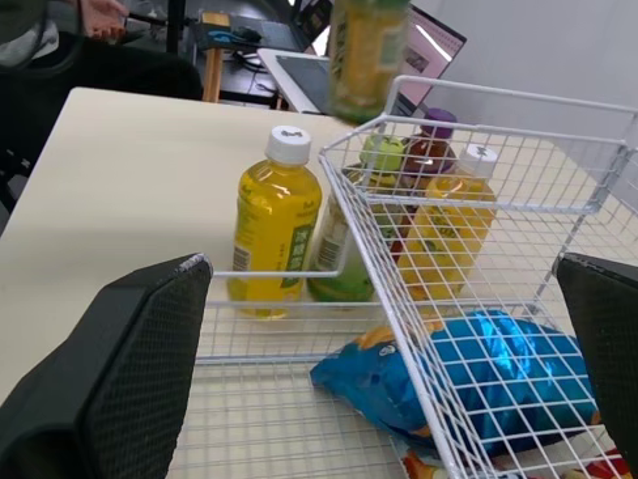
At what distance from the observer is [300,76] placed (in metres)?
1.25

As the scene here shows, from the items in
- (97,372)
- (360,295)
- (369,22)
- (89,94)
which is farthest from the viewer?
(89,94)

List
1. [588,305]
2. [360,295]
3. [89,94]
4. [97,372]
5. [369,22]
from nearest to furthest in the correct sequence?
[97,372]
[588,305]
[369,22]
[360,295]
[89,94]

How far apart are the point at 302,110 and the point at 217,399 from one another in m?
0.80

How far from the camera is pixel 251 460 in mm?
354

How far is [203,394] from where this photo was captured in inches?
15.31

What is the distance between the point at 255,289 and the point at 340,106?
16.4 centimetres

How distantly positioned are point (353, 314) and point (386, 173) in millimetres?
159

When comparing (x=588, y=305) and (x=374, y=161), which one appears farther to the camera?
(x=374, y=161)

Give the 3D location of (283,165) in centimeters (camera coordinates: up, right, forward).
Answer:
(5.5, -2.7, 38.3)

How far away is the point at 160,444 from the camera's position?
7.4cm

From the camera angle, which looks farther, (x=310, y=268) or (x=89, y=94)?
(x=89, y=94)

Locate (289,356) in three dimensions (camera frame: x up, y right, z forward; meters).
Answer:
(-0.095, -0.024, 0.424)

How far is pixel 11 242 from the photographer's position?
470mm

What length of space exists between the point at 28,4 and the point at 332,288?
0.31 m

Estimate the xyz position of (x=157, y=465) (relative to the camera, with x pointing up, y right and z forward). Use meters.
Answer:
(-0.032, -0.023, 0.075)

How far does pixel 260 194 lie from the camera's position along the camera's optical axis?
1.264 feet

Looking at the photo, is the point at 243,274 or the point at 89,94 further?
the point at 89,94

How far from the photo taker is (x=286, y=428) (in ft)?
1.24

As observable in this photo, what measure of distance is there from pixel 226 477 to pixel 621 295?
1.051 ft

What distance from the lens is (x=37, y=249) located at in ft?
1.54

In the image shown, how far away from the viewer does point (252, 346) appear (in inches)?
16.87

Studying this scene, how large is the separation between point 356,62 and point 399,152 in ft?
0.23
